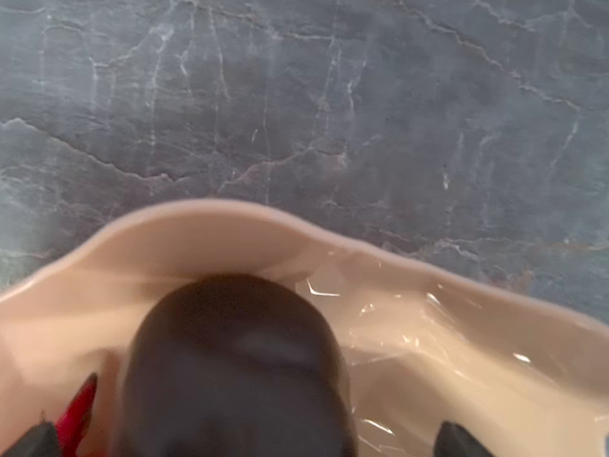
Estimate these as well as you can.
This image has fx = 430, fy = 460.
[INFO] deeper object, point (x=115, y=67) vs point (x=434, y=158): point (x=434, y=158)
[INFO] measured distance point (x=115, y=67) to point (x=434, y=158): 11.1 cm
[INFO] point (x=412, y=10)–point (x=18, y=48) distance: 12.5 cm
